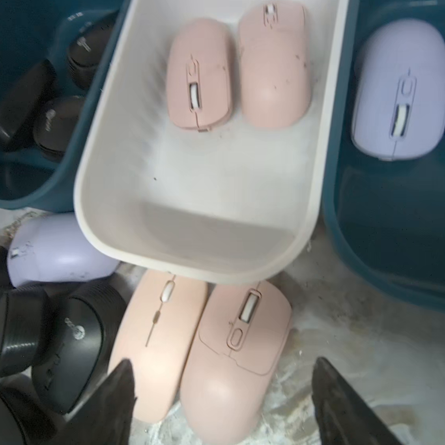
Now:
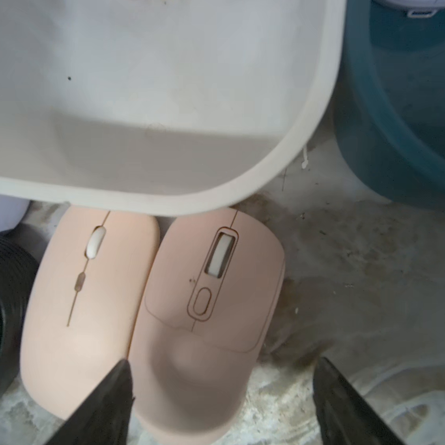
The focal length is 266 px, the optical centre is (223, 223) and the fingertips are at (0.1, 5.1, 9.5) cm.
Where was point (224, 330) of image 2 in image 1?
[249, 358]
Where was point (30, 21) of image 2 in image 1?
[134, 142]
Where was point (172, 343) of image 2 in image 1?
[215, 363]
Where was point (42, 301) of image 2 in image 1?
[129, 328]
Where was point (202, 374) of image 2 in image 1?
[232, 388]
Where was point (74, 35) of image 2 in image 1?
[161, 152]
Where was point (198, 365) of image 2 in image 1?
[230, 380]
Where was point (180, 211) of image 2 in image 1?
[224, 280]
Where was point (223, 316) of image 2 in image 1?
[249, 348]
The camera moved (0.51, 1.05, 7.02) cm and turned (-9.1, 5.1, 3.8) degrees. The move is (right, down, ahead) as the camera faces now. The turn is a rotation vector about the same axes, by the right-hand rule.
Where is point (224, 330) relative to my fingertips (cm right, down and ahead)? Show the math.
In image 1: (249, 358)
Lens distortion: small, but non-square pixels can throw off triangulation
Depth by eye ≈ 10.5 cm
Right of the camera ≈ 0.0 cm
Down from the camera ≈ 3.9 cm
From the fingertips = (right, down, depth) - fingertips = (0.0, 3.9, 10.5) - (0.1, 5.1, 9.5) = (-0.1, -1.2, 1.0) cm
Between the fingers? maybe
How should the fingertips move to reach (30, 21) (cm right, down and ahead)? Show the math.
In image 1: (134, 142)
Lens distortion: small
Without the rotation = (134, 142) rotated by (9.1, -5.1, -3.8) degrees = (93, 97)
Disparity in y = 97 - 21 = 76 px
Pixels from centre = 97 - 223 = -126 px
Depth = (focal length * move down - pixels from centre * move ahead) / disparity = (266 * 1.05 - (-126) * 7.02) / 76 = (279.3 - (-884.52)) / 76 = 1163.82 / 76 = 15.3 cm
Right of the camera ≈ -11.1 cm
Down from the camera ≈ -10.9 cm
From the fingertips = (right, down, depth) - fingertips = (-11.1, -10.9, 15.3) - (0.1, 5.1, 9.5) = (-11.2, -16.0, 5.8) cm
Between the fingers? no
